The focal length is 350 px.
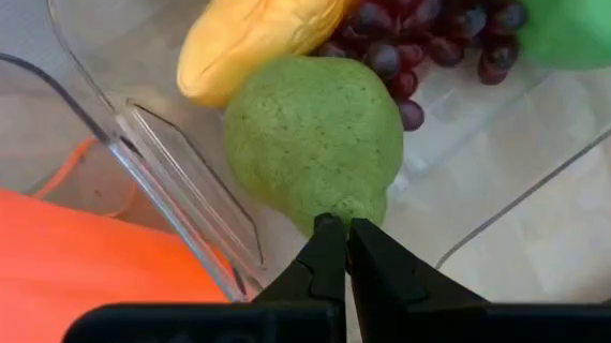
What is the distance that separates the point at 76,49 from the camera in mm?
209

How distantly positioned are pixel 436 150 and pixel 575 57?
8.4 centimetres

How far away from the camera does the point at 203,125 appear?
0.213 metres

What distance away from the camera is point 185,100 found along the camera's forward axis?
212 millimetres

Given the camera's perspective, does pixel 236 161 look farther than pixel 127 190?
No

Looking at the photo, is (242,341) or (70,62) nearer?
(242,341)

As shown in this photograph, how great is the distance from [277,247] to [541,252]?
174 mm

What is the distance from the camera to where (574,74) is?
8.45 inches

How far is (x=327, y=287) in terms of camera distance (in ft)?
0.203

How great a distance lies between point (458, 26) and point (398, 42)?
3.1 cm

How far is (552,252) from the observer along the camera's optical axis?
0.736ft

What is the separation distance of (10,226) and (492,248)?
25.2 cm

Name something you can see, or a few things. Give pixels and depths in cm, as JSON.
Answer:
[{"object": "green pear", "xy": [316, 137], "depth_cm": 11.4}, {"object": "grapes", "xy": [427, 19], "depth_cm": 16.2}, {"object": "yellow fruit", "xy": [269, 25], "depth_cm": 14.8}]

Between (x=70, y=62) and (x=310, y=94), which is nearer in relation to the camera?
(x=310, y=94)

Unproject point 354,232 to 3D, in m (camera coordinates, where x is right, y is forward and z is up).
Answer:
(0.013, 0.092, -0.016)

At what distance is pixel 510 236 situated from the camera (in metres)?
0.223

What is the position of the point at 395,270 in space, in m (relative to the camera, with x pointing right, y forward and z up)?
(0.018, 0.069, -0.020)

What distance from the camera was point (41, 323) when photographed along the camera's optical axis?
0.122 metres
